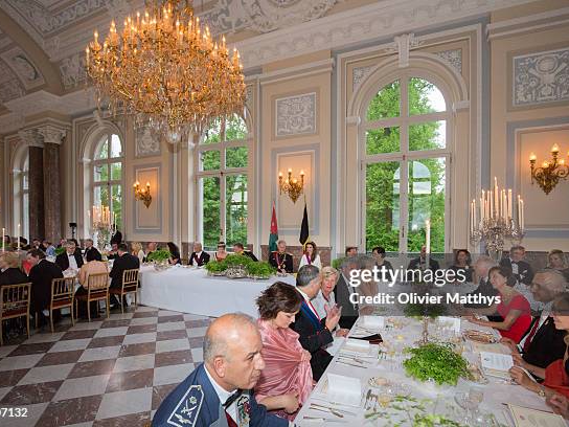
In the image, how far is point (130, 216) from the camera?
33.6 ft

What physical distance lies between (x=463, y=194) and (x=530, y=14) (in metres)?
3.33

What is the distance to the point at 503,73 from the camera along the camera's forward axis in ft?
19.2

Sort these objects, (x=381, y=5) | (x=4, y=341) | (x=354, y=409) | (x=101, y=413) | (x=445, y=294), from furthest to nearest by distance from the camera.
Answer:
1. (x=381, y=5)
2. (x=4, y=341)
3. (x=445, y=294)
4. (x=101, y=413)
5. (x=354, y=409)

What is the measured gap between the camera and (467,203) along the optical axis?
6.23m

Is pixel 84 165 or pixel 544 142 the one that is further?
pixel 84 165

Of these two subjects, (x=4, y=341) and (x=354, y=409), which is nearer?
(x=354, y=409)

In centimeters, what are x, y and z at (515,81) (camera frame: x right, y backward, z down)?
(419, -577, -241)

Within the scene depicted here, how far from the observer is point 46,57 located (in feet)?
34.2

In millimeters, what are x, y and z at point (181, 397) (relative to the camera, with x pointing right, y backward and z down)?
(-417, -1261, 742)

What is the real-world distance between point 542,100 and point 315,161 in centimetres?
428

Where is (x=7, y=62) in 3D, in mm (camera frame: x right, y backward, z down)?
(-9570, -10672, -5227)

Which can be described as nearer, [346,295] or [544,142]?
[346,295]

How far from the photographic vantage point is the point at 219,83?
470 centimetres

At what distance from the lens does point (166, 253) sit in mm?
6804

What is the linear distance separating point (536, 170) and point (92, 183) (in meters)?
13.0

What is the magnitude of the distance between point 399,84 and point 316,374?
21.6ft

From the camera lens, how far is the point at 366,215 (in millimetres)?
7237

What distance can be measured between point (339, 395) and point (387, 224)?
5.79m

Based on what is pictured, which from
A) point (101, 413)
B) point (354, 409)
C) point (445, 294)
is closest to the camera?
point (354, 409)

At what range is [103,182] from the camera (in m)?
11.3

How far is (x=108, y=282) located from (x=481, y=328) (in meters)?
5.91

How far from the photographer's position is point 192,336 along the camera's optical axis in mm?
4844
